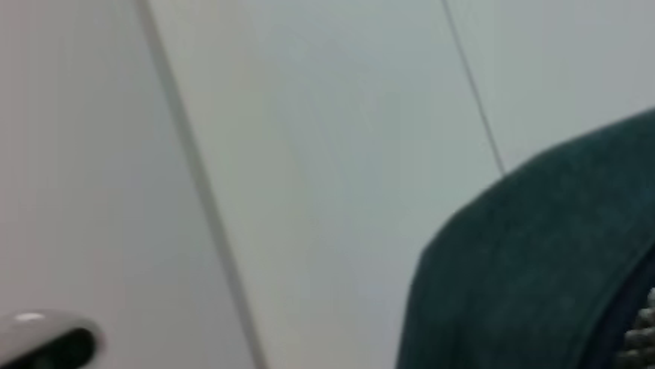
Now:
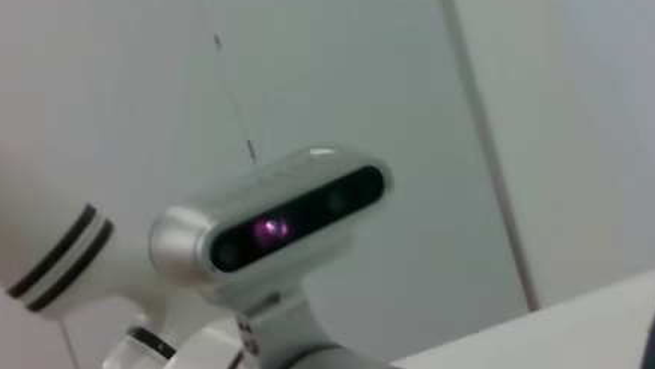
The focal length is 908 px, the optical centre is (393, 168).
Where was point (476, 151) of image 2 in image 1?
[227, 301]
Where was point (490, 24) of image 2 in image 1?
[233, 175]
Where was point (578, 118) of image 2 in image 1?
[321, 263]
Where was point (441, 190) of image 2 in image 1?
[192, 344]
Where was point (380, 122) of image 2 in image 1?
[124, 278]
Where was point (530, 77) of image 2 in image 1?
[275, 225]
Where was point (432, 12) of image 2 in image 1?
[177, 165]
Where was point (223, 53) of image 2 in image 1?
out of view
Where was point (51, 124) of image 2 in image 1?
out of view
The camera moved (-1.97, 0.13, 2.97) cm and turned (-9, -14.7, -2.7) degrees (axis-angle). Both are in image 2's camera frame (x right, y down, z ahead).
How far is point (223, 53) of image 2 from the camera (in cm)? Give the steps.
In image 1: out of view, so can't triangulate
Depth by eye ≈ 126.9 cm
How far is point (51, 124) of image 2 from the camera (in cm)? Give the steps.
In image 1: out of view, so can't triangulate
Depth by eye ≈ 123.7 cm
